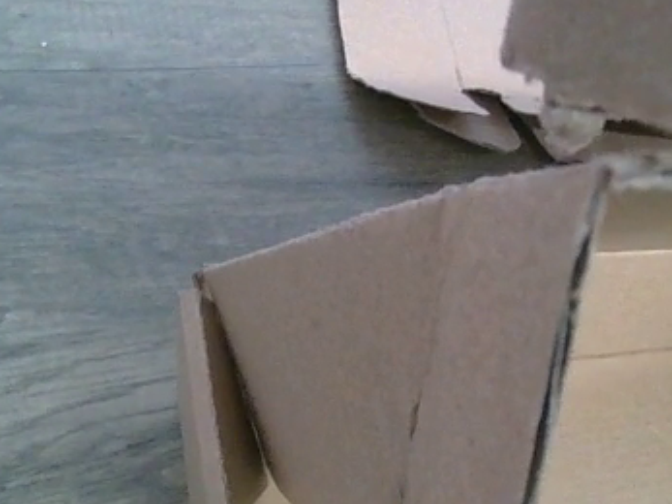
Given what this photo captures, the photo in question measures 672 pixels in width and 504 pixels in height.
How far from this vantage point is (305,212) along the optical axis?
311 mm

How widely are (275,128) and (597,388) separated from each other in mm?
174

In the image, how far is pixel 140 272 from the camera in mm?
278

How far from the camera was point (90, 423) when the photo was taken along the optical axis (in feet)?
0.79

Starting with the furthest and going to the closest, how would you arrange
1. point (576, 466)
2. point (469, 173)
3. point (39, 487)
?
1. point (469, 173)
2. point (576, 466)
3. point (39, 487)

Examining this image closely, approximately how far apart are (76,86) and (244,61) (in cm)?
7.6

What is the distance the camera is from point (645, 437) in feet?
0.90

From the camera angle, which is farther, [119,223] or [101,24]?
[101,24]

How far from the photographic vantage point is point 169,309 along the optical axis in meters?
0.27

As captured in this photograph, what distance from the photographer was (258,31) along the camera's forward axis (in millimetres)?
377

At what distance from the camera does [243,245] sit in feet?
0.97

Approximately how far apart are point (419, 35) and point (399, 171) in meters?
0.10

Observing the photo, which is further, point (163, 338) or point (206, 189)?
point (206, 189)

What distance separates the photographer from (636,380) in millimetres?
288

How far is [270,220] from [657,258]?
14.7 centimetres

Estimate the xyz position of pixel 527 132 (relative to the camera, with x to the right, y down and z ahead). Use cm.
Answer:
(9.5, -5.9, 36.9)

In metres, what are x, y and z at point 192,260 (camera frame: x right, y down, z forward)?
(-0.052, 0.003, 0.285)

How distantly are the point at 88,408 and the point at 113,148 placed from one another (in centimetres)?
11.4

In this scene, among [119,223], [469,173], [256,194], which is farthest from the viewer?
[469,173]

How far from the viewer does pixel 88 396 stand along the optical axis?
0.803 feet

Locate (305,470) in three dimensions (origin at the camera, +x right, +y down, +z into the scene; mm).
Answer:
(-6, 43, 150)

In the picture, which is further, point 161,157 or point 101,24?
point 101,24

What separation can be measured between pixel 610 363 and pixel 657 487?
2.02 inches
